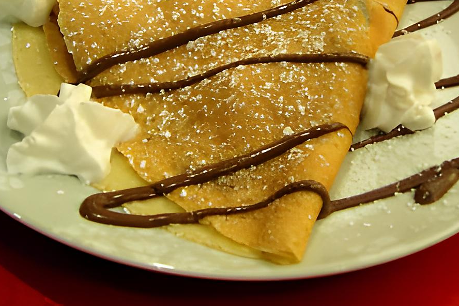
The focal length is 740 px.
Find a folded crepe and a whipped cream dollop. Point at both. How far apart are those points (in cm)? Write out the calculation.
Folded crepe: pixel (230, 90), depth ≈ 28.9 cm
Whipped cream dollop: pixel (67, 134), depth ≈ 26.5 cm
Offset across the image ≈ 6.0 cm
Depth offset = 28.9 - 26.5 = 2.4 cm
Distance = √(offset across the image² + depth offset²) = √(6.0² + 2.4²) = 6.5 cm
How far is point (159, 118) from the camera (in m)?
0.288
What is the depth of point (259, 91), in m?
0.290
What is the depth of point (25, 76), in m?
0.299
